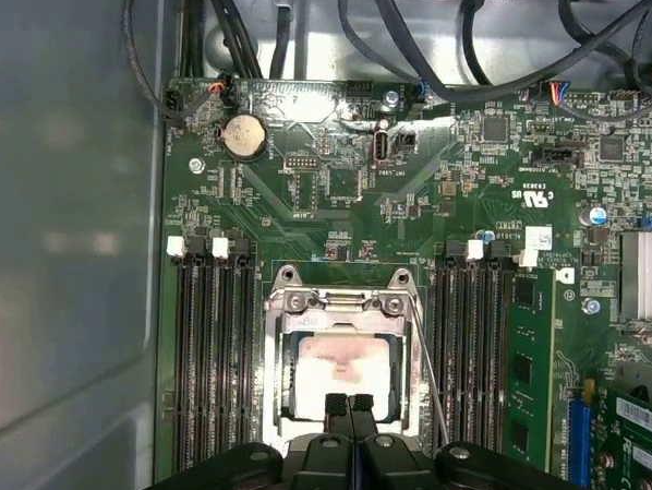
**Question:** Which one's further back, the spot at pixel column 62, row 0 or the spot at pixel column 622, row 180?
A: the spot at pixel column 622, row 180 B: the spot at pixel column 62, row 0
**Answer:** A

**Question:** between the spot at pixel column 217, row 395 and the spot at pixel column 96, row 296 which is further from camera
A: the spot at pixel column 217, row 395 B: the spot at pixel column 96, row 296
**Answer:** A

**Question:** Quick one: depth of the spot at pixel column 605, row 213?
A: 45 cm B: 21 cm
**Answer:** B

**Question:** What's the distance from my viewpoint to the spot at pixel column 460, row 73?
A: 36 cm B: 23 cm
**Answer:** B

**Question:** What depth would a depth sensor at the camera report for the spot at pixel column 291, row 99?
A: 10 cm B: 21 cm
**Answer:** B

